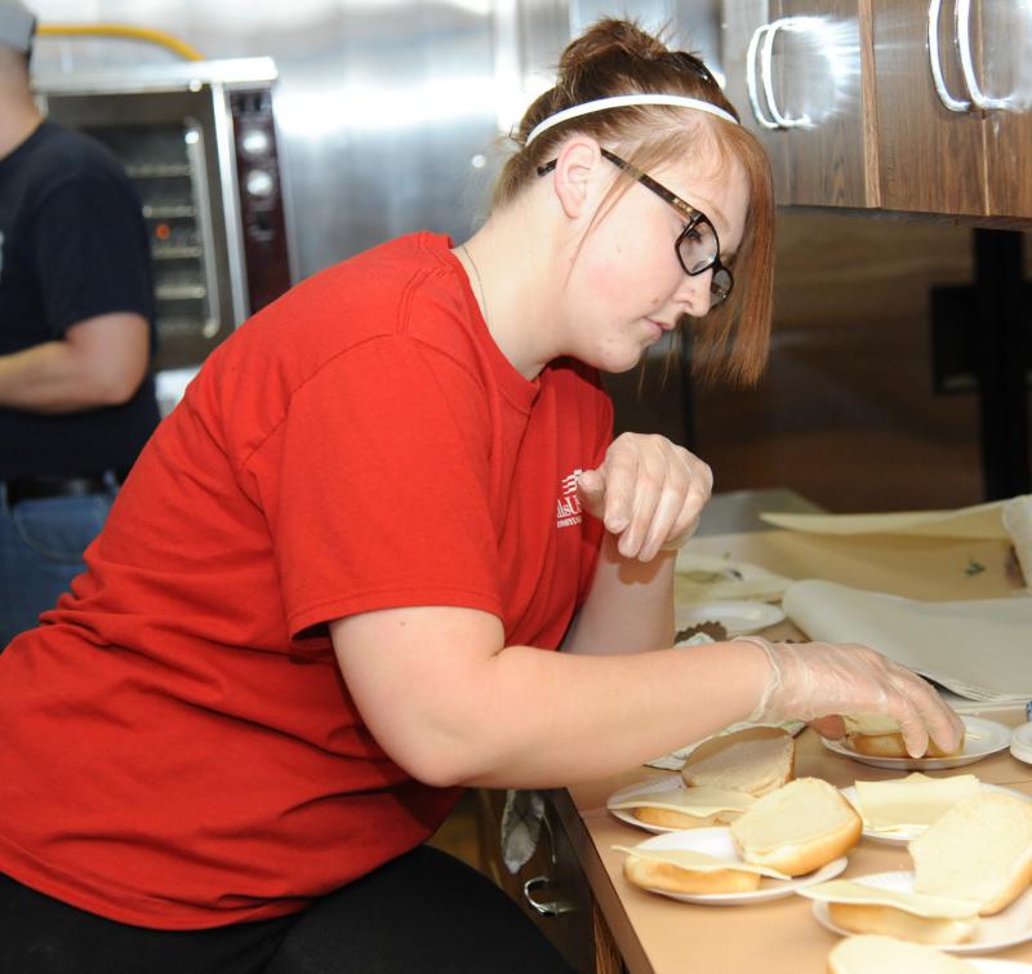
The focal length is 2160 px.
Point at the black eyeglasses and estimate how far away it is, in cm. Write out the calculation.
Position in the image: (688, 239)
Edges: (603, 154), (732, 280)
Span in pixels = √((732 - 603)² + (280 - 154)²) = 180 px
Actual span ≈ 14.3 cm
Depth = focal length × actual span / span in pixels = 2160 × 14.3 / 180 = 171.6 cm
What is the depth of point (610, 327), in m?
1.73
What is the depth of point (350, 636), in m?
1.52
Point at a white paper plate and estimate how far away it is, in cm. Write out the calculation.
Position in the image: (729, 852)
Edges: (639, 846), (837, 875)
Span in pixels = √((837 - 639)² + (875 - 846)²) = 200 px
Actual span ≈ 14.8 cm
Depth = focal length × actual span / span in pixels = 2160 × 14.8 / 200 = 159.8 cm
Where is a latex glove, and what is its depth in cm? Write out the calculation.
Position in the image: (852, 690)
Edges: (738, 639), (962, 724)
Span in pixels = √((962 - 738)² + (724 - 639)²) = 240 px
Actual span ≈ 18.1 cm
Depth = focal length × actual span / span in pixels = 2160 × 18.1 / 240 = 162.9 cm
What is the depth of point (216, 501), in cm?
168.2
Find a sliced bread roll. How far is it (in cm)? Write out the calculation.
Position in the image: (690, 871)
Edges: (623, 863), (786, 879)
Span in pixels = √((786 - 623)² + (879 - 863)²) = 164 px
Actual span ≈ 11.4 cm
Depth = focal length × actual span / span in pixels = 2160 × 11.4 / 164 = 150.1 cm
